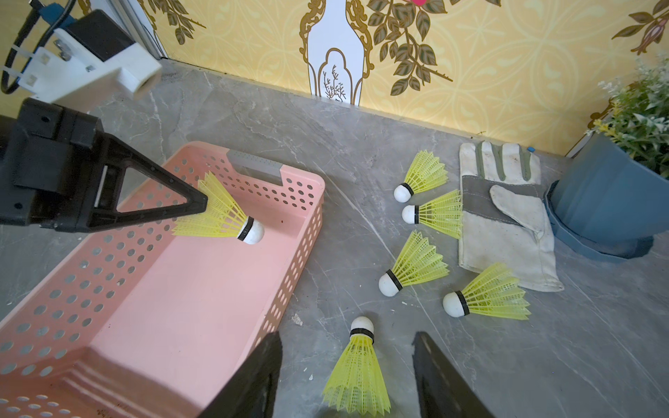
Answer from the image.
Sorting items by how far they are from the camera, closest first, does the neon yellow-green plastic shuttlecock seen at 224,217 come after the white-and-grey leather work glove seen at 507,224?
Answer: no
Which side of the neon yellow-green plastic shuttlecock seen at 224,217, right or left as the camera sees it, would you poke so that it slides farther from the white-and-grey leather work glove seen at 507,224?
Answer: right
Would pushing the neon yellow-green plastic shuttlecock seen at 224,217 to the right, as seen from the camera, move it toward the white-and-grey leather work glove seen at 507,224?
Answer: yes
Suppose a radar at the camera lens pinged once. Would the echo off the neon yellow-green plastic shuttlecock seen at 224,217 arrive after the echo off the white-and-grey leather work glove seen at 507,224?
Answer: no
